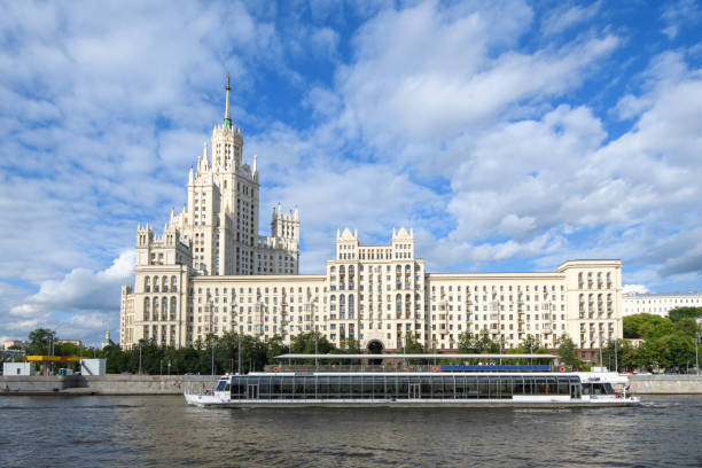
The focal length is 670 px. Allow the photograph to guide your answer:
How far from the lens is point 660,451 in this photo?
2195 inches

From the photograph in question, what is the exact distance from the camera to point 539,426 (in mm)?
70875

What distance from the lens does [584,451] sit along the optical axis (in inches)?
2192

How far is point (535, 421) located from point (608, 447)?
1782cm

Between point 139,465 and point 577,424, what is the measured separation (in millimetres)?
46212

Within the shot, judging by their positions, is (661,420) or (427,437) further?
(661,420)

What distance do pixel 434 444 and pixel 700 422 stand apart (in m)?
34.6

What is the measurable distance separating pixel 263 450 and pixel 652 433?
3835 centimetres

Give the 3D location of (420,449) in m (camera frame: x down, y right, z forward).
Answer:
(18.26, 5.89, 56.62)

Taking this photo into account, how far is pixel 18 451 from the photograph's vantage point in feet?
188

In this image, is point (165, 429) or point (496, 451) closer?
point (496, 451)

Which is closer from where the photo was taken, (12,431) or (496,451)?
(496,451)

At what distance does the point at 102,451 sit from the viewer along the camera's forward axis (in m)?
56.5

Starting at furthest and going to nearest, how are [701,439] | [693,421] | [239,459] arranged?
1. [693,421]
2. [701,439]
3. [239,459]

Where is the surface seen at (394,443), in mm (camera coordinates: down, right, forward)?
(18703, 3843, 59594)

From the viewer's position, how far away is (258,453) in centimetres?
5431

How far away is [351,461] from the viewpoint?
50.8m

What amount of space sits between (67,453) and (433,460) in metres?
30.4

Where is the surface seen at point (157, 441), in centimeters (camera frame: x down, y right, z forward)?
(1906, -1779, 6141)

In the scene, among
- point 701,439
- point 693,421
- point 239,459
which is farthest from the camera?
point 693,421

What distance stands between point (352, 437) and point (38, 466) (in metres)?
26.8

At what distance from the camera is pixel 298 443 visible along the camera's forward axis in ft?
195

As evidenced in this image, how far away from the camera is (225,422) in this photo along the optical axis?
74750 millimetres
